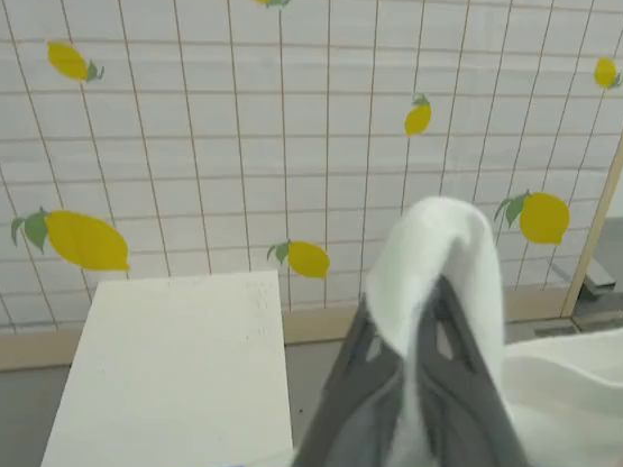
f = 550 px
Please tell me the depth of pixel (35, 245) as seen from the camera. 67.6 centimeters
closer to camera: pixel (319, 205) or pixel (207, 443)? pixel (207, 443)
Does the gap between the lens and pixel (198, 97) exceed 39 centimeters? yes
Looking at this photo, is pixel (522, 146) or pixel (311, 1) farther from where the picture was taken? pixel (522, 146)
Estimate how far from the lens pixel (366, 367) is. 8.0 centimeters
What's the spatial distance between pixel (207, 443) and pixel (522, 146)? 50.0 centimeters
